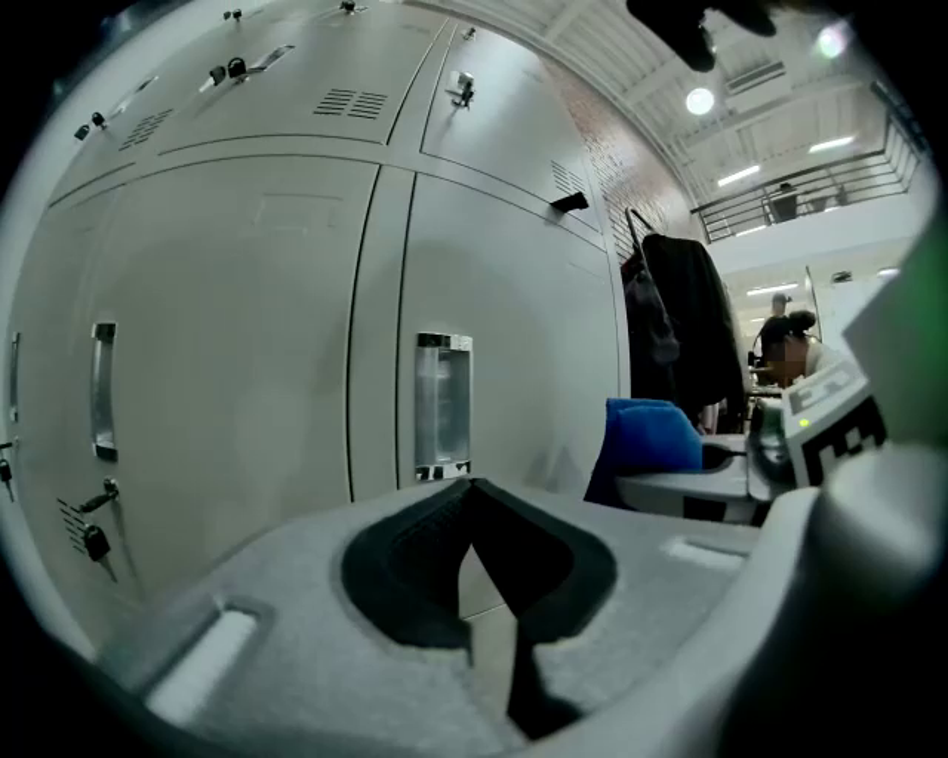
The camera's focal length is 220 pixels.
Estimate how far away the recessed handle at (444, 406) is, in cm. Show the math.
Actual size ≈ 4.1 cm
Edges: (415, 406), (470, 406)
Size in pixels = 470 − 415 = 55 px
Depth = focal length × actual size / size in pixels = 220 × 4.1 / 55 = 16.4 cm
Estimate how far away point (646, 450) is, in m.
0.14
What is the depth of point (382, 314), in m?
0.14
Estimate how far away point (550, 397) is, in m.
0.20
